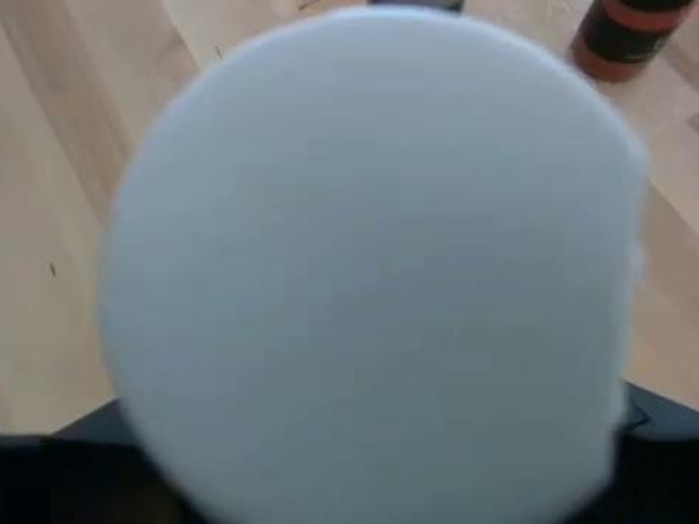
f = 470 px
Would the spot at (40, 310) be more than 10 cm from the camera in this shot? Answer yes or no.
Yes.
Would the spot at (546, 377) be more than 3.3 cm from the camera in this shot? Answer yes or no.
Yes.
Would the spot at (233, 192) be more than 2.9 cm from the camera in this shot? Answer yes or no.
Yes.
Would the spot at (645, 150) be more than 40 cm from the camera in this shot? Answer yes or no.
No.
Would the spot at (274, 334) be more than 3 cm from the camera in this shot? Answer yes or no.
Yes.
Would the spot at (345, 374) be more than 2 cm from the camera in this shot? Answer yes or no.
Yes.
